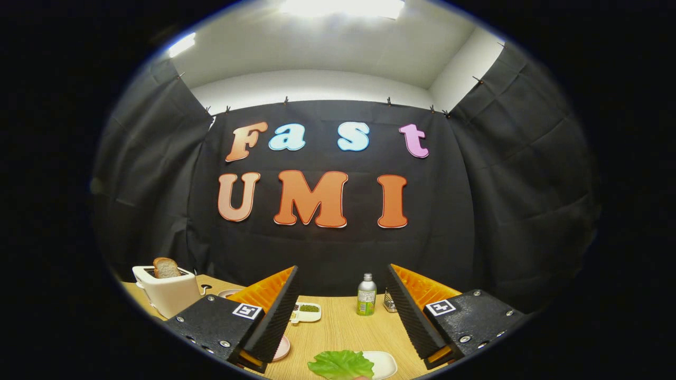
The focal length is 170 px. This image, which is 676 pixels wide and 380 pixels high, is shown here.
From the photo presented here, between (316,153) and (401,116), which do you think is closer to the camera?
(316,153)

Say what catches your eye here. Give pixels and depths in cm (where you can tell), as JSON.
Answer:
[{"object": "pink plate", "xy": [281, 348]}, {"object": "light wooden counter", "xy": [338, 330]}, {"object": "white toaster", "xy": [167, 293]}, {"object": "white tray", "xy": [385, 363]}, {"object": "green-labelled bottle", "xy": [365, 295], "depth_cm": 45.6}, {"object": "leafy greens", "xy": [341, 363]}]

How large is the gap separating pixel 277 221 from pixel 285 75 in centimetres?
242.7

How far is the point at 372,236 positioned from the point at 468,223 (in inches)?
23.95

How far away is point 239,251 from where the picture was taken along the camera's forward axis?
2.614 feet

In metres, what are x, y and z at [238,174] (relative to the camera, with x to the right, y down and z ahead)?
(-0.662, -0.160, 0.951)

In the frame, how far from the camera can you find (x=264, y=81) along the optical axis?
171.6cm

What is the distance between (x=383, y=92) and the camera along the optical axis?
5.990 feet

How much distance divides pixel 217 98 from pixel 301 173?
2186 mm

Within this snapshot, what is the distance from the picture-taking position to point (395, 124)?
1.132 m

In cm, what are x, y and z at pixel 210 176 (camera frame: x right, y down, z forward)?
(-94.4, -17.1, 96.5)

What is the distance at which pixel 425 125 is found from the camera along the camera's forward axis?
115.2 centimetres

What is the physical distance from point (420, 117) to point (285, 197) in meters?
1.242

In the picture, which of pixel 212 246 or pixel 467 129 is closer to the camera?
pixel 212 246

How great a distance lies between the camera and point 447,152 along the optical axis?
101.7 centimetres

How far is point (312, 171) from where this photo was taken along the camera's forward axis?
942 mm

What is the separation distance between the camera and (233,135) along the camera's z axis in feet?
3.553
